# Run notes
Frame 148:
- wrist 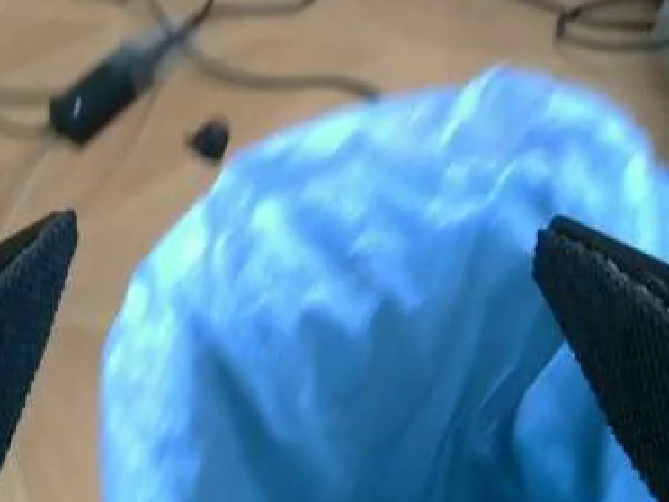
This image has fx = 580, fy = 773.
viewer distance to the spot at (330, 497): 0.294m
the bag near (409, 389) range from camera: 0.280m
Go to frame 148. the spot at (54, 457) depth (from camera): 0.456m
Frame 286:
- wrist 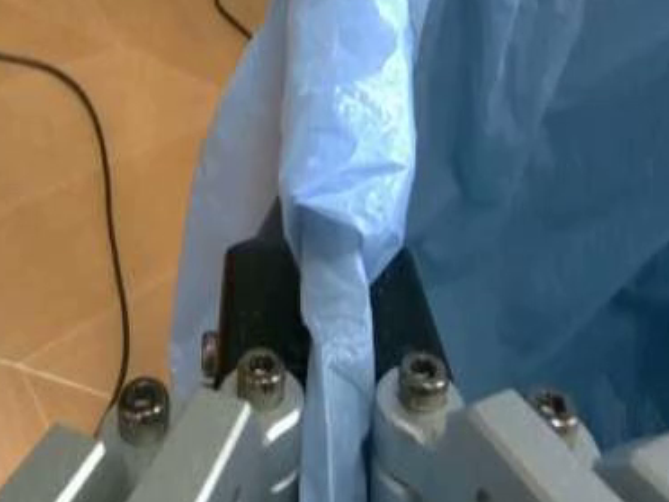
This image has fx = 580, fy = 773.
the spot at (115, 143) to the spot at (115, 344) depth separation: 0.118m
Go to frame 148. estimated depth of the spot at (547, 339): 0.265m
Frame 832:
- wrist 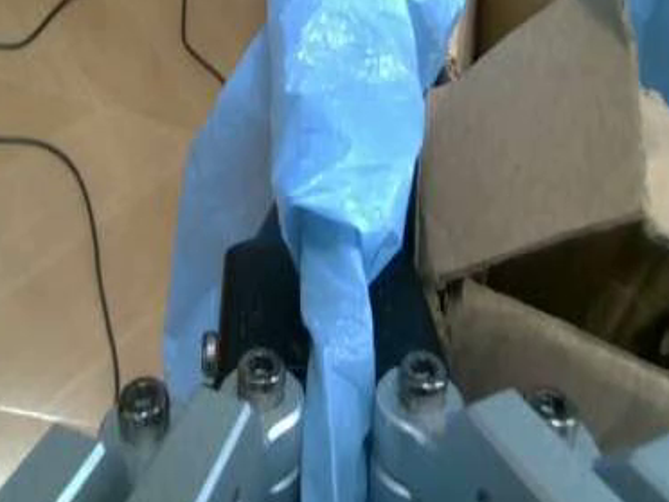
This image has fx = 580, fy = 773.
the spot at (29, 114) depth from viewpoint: 0.886m
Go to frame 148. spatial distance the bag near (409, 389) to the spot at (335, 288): 0.058m
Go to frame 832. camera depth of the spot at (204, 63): 1.051m
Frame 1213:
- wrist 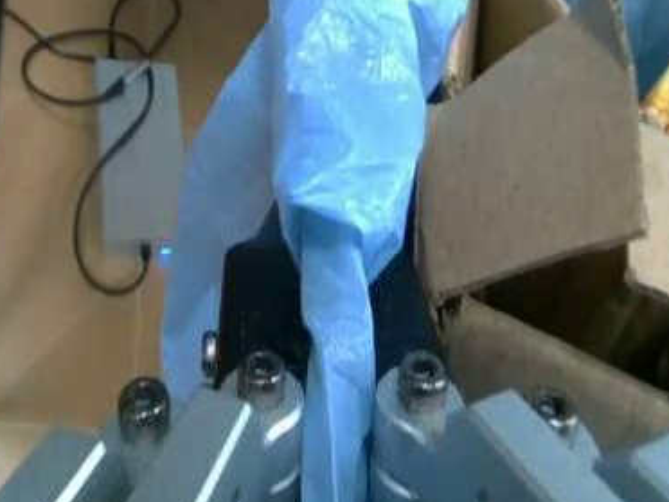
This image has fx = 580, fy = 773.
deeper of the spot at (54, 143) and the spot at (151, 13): The spot at (151, 13)
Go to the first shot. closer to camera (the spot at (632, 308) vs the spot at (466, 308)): The spot at (632, 308)
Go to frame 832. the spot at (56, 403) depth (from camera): 0.766m
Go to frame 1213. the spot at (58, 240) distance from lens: 0.828m
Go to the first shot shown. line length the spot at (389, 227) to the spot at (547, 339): 0.078m
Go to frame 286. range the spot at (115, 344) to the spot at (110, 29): 0.387m
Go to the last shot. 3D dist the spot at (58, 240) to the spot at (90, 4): 0.365m
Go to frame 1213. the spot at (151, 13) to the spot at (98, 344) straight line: 0.498m
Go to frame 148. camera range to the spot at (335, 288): 0.250m
